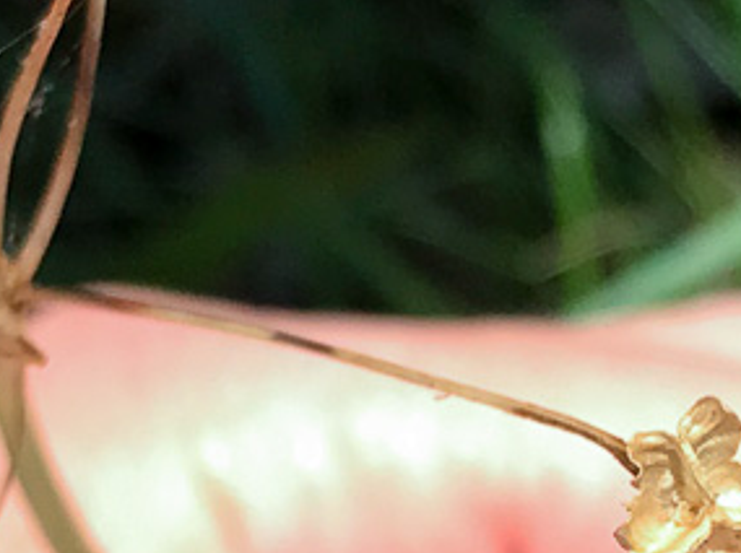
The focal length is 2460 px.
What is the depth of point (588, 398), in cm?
21.7
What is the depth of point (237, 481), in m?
0.218
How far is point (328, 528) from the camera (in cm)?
21.9
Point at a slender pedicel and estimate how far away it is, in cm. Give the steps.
Position in the image: (354, 359)
Edges: (37, 292), (625, 442)
Span in pixels = √((625 − 37)² + (442 − 292)²) = 607 px
Actual span ≈ 3.4 cm
Distance from the camera = focal length × actual span / span in pixels = 2460 × 3.4 / 607 = 13.8 cm
